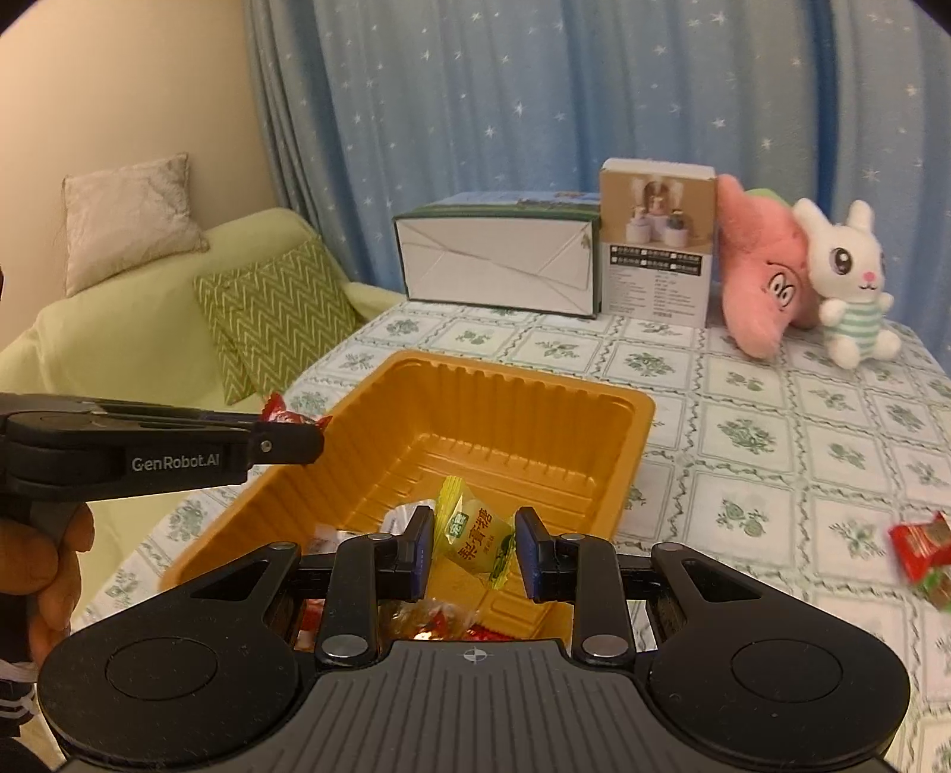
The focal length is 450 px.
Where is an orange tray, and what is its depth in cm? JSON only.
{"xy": [553, 444], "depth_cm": 33.0}
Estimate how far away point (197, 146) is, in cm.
110.0
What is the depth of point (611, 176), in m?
0.43
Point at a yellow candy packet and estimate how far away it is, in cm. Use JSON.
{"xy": [474, 538], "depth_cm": 13.9}
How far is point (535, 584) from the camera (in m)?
0.10
